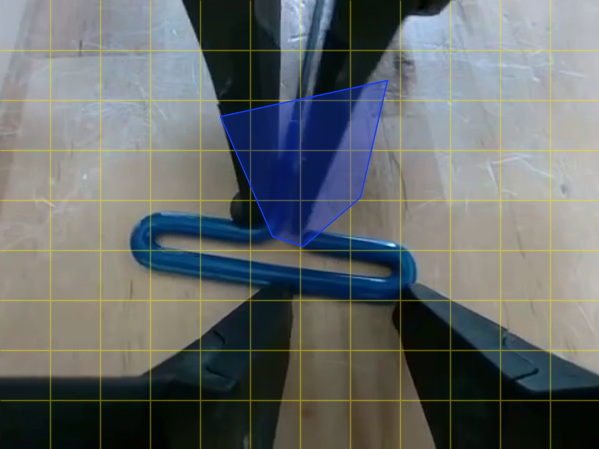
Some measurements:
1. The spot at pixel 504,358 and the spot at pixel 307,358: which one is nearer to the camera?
the spot at pixel 504,358
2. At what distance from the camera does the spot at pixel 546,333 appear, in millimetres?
about 101 mm
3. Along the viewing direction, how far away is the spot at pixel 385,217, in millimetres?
about 111 mm
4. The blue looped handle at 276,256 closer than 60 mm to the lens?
no
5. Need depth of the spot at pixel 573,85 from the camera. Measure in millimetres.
about 128 mm
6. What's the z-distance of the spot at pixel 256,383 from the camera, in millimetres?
about 62 mm
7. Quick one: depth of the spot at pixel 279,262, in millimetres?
about 104 mm
